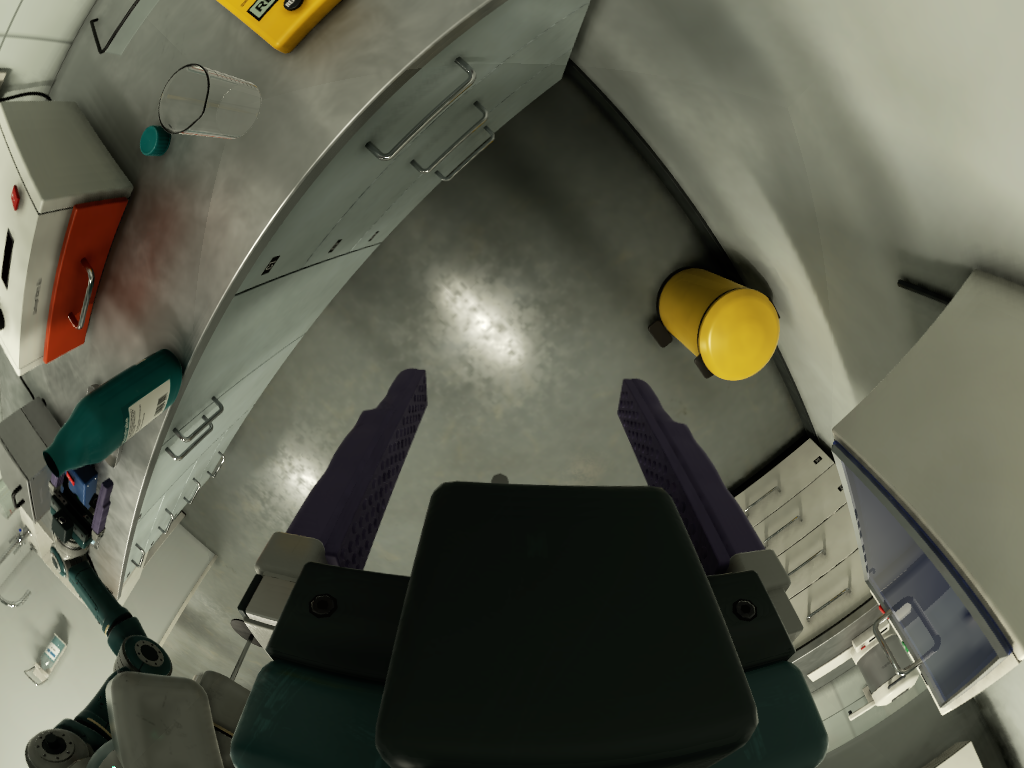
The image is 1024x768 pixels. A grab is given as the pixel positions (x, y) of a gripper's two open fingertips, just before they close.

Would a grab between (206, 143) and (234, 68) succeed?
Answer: Yes

